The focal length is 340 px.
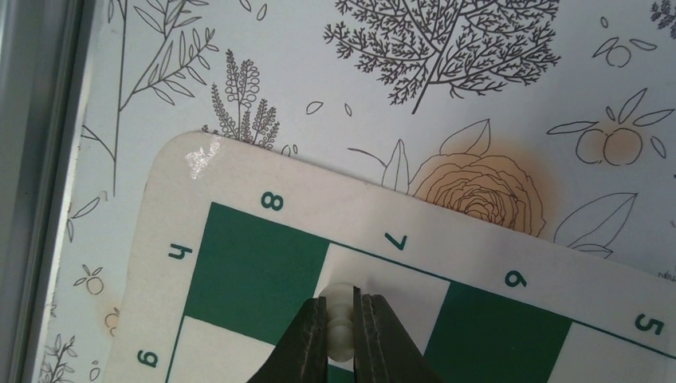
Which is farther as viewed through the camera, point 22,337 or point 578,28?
point 22,337

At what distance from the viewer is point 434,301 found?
100 millimetres

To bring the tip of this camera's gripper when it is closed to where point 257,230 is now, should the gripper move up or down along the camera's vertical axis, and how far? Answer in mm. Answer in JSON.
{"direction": "up", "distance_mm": 23}

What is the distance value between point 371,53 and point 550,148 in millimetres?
56

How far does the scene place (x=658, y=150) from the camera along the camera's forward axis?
93 mm

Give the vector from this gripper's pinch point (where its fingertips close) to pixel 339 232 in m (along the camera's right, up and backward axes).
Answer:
(-0.002, 0.023, -0.005)

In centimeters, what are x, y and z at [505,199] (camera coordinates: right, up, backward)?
(4.7, -0.1, -9.7)

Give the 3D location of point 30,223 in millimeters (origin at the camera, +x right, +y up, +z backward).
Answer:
(-98, -9, -107)

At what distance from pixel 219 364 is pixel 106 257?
0.161 feet

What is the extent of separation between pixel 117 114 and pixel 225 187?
0.039 m

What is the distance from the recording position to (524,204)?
0.097 meters

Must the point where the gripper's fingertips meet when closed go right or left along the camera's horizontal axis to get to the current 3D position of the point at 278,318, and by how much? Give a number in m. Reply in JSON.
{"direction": "left", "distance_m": 0.020}

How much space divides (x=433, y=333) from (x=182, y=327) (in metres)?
0.078

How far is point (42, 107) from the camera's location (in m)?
0.103

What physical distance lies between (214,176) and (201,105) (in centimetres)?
2.1

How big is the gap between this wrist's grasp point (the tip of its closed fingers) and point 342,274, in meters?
0.012

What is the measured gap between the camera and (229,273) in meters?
0.103

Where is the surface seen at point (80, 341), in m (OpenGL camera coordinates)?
(-0.085, -0.048, -0.111)

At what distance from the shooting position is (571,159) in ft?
0.310

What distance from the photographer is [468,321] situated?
0.101m

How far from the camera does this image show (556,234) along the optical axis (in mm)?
97

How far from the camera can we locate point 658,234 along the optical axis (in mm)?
95

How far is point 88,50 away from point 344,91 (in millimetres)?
77

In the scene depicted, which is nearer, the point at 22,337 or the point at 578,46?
the point at 578,46
